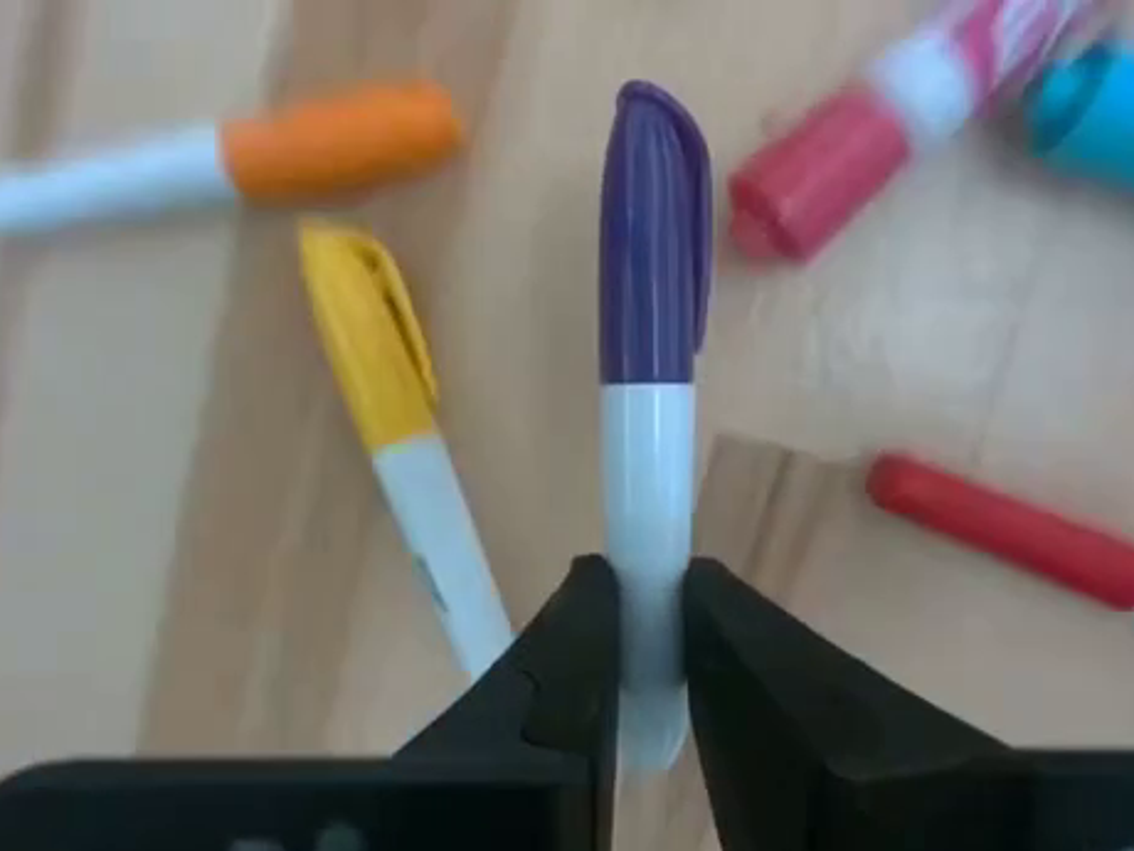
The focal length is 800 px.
[request] What width must the gripper clear to close on the purple cap (meters)?
[reply] 0.014 m.
[request] What does the purple cap measure lengthwise (meters)?
[reply] 0.038 m.
[request] Depth of the purple cap from the viewer (meters)?
[reply] 0.098 m.
